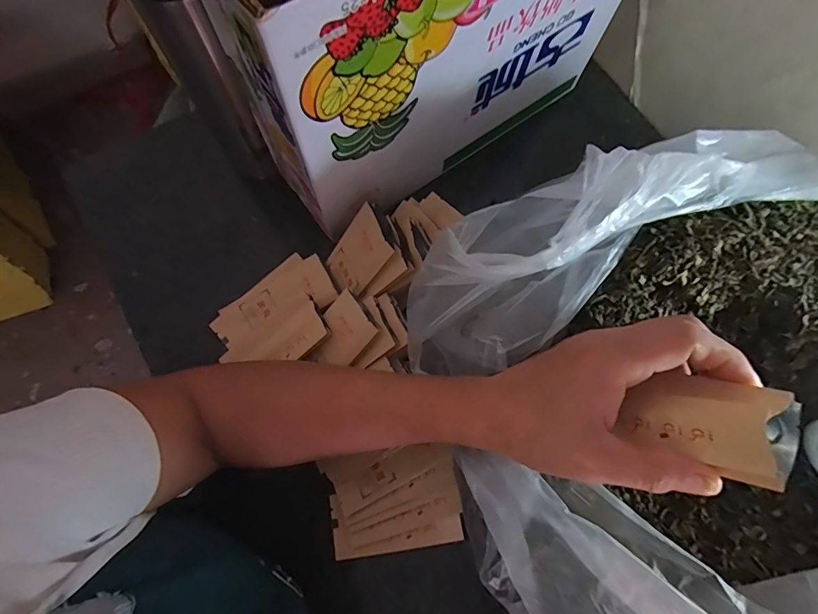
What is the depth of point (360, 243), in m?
0.363
